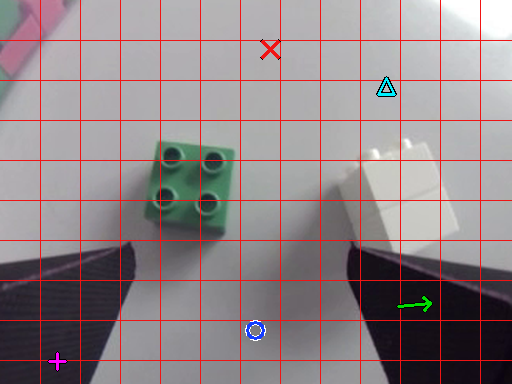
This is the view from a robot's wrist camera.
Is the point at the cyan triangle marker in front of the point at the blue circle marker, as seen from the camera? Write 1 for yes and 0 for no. 0
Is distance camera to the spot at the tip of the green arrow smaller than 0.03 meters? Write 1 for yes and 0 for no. 0
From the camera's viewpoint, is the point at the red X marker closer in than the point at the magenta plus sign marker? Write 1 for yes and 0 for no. 0
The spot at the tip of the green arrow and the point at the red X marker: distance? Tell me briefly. Roughly 0.145 meters in a straight line.
